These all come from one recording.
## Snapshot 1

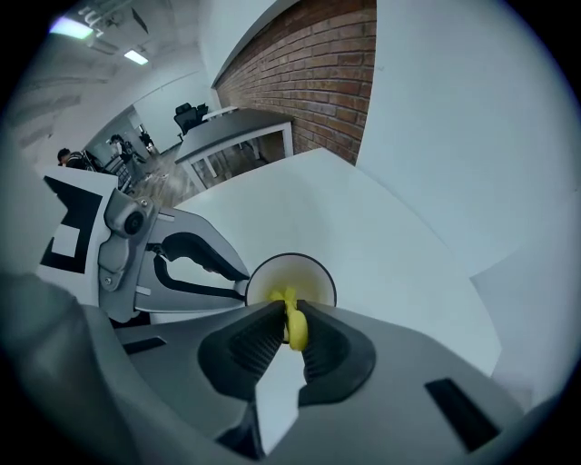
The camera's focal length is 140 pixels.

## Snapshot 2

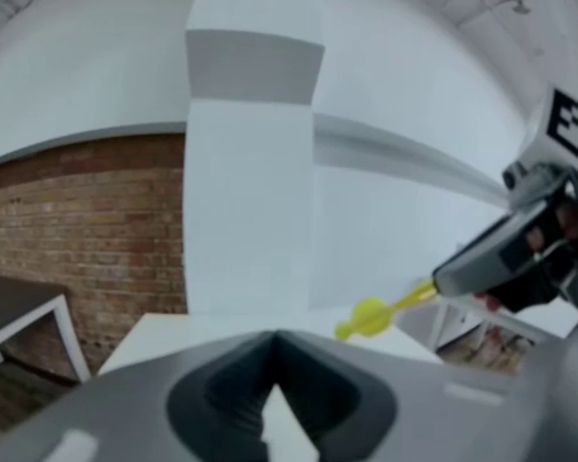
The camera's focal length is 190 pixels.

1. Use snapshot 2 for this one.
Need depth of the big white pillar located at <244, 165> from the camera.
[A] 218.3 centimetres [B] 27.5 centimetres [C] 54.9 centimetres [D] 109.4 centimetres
[C]
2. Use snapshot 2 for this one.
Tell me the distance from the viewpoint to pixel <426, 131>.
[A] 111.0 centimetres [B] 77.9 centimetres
[B]
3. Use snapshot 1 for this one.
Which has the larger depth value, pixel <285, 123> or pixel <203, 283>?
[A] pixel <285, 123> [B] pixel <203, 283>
[A]
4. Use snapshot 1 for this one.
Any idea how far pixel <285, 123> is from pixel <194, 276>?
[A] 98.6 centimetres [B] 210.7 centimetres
[A]
